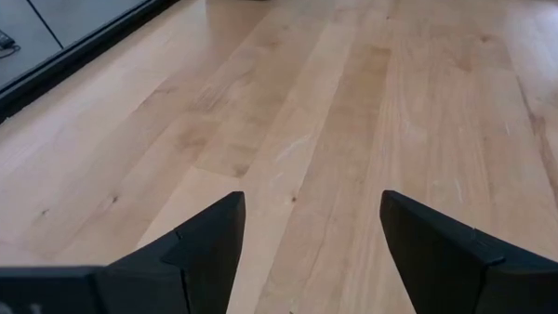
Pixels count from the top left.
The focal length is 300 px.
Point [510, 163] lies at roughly 24.6 cm from the camera.
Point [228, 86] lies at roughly 33.1 cm from the camera.
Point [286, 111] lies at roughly 30.0 cm from the camera.
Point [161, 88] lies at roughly 33.3 cm from the camera.
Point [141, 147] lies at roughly 27.4 cm from the camera.
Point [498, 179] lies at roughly 23.5 cm from the camera.
